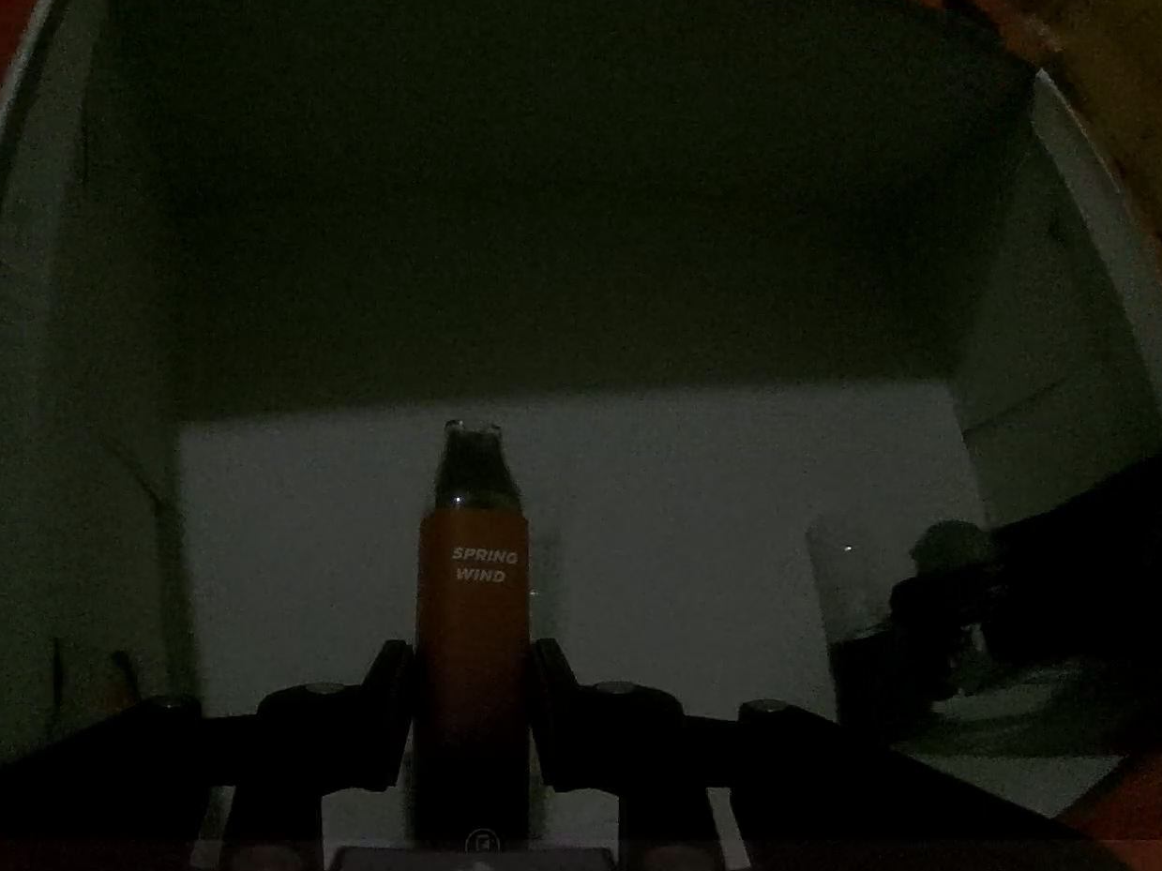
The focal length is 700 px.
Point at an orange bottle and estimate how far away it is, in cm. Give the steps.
Position in the image: (472, 543)
Opposite edges: (417, 636), (528, 636)
Apparent span = 528 − 417 = 111 px
Real span ≈ 2.1 cm
Depth = focal length × real span ÷ apparent span = 700 × 2.1 ÷ 111 = 13.2 cm
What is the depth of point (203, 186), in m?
0.205
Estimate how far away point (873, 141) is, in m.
0.223
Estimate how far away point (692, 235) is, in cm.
24.9
